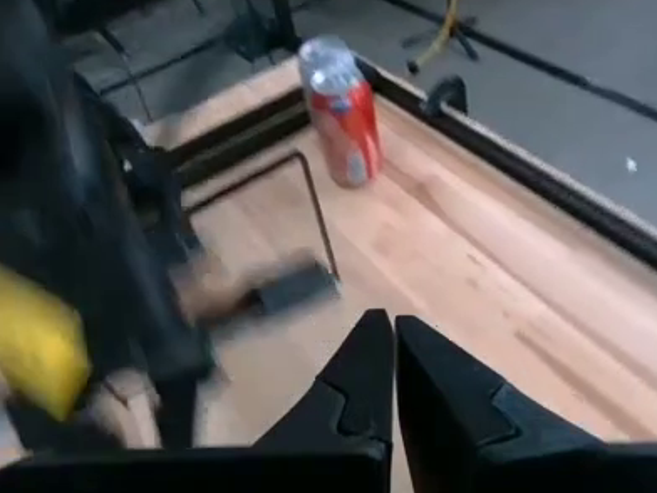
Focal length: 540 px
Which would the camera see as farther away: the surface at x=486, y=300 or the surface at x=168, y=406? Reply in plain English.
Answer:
Of the surface at x=486, y=300 and the surface at x=168, y=406, the one with the larger depth is the surface at x=486, y=300.
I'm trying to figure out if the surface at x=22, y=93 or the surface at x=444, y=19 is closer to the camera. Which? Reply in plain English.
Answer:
The surface at x=22, y=93 and the surface at x=444, y=19 differ in depth, and the closer of them is the surface at x=22, y=93.
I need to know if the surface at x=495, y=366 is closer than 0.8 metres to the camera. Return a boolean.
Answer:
true
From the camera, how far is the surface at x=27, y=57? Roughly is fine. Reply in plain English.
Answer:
In this image, the depth of the surface at x=27, y=57 is roughly 0.17 metres.
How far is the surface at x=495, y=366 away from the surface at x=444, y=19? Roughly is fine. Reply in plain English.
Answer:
The distance separating the surface at x=495, y=366 and the surface at x=444, y=19 is roughly 2.61 metres.
